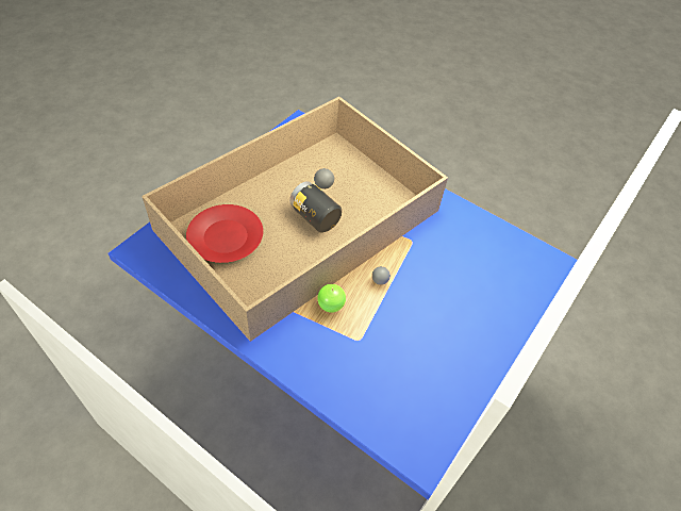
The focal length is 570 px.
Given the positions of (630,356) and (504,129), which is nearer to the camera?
(630,356)

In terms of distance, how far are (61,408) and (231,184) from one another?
0.902 m

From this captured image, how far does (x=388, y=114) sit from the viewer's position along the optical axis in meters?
2.687

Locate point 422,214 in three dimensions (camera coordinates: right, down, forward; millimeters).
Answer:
(206, -102, 1425)

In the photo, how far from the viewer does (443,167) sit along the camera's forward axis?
8.150 ft

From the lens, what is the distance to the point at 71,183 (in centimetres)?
230.3

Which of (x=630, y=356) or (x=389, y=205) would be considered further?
(x=630, y=356)

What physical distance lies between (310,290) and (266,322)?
0.396 ft

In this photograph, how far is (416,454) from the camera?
109.0 cm

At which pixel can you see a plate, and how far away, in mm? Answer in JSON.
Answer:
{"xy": [225, 233], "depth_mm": 1385}

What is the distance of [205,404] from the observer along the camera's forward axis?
1.769m

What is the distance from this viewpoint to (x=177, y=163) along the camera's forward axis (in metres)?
2.408

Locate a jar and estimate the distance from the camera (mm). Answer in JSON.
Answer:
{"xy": [315, 207], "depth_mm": 1359}

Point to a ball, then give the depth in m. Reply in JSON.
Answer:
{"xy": [381, 275], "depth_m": 1.295}

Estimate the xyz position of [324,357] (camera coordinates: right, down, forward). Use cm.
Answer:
(-3.5, 21.5, 120.5)

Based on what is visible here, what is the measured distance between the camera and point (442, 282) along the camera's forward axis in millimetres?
1341

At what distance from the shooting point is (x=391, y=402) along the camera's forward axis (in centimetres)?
115.0

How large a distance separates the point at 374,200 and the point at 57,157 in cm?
158.4

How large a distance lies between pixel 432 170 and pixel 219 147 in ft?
4.395

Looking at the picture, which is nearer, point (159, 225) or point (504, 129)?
point (159, 225)
